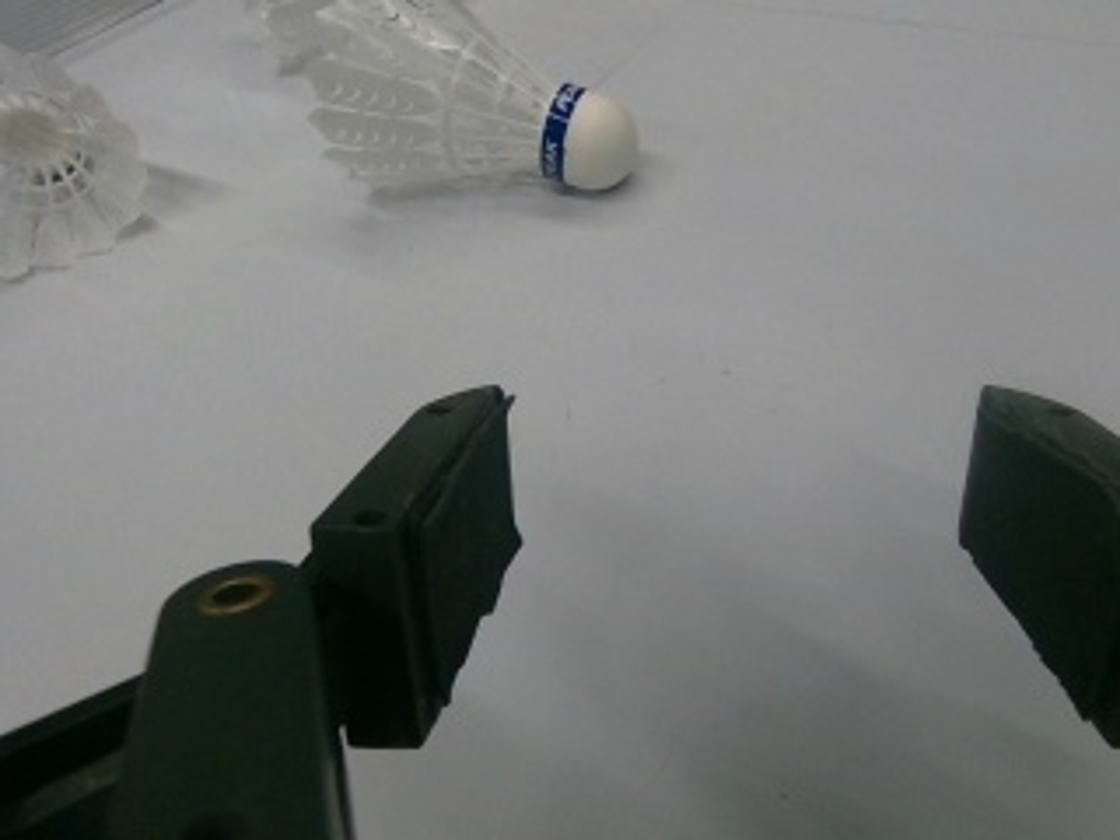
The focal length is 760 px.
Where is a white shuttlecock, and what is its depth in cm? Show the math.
Position in the image: (43, 173)
Edges: (41, 264), (42, 57)
Apparent size = sqrt((42 - 41)^2 + (264 - 57)^2) = 207 px
Actual size ≈ 5.8 cm
Depth = focal length * actual size / apparent size = 760 * 5.8 / 207 = 21.3 cm
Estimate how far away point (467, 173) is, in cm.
21.4
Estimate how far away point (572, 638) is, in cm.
13.2
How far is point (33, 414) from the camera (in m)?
0.183
